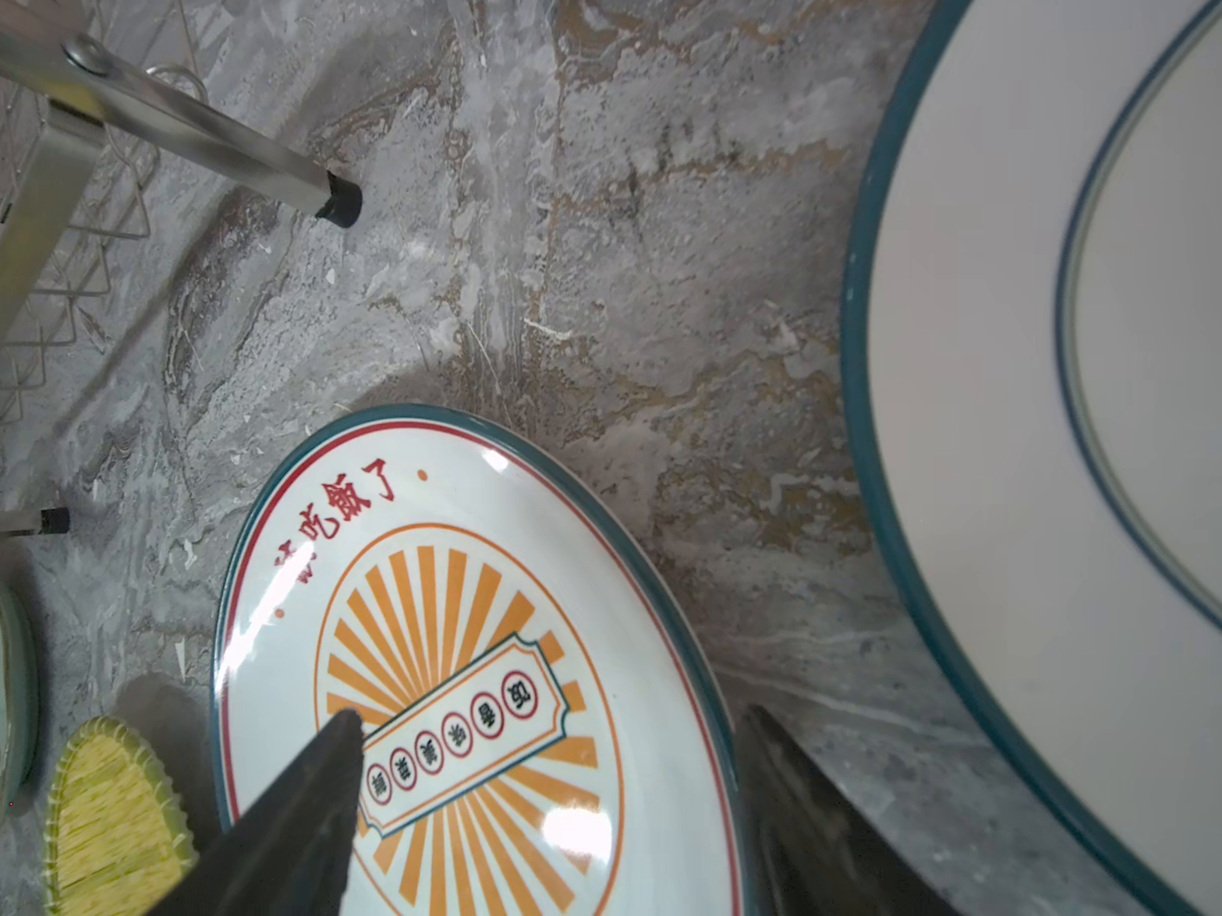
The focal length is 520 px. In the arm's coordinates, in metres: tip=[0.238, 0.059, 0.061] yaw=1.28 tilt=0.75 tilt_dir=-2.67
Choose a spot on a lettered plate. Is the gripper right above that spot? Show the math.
Lettered plate: at (440, 595)
Spot straight below the gripper: (617, 676)
Gap right in the picture ≈ -0.058 m
Gap up in the picture ≈ 0.010 m
Picture right, in the arm's axes = (cos(yaw), sin(yaw)) = (cos(1.28), sin(1.28)) = (0.287, 0.958)
Picture up, in the arm's axes = (-sin(yaw), cos(yaw)) = (-0.958, 0.287)
Move = gap right × picture right + gap up × picture up = -0.058 × (0.287, 0.958) + 0.010 × (-0.958, 0.287) = (-0.026, -0.053) m
Target = tip + move = (0.238, 0.059) + (-0.026, -0.053) = (0.212, 0.006) m
Distance to move = √((-0.026)² + (-0.053)²) = 0.059 m
Lined up (within 0.02 m)? 0.059 ≥ 0.02, so no
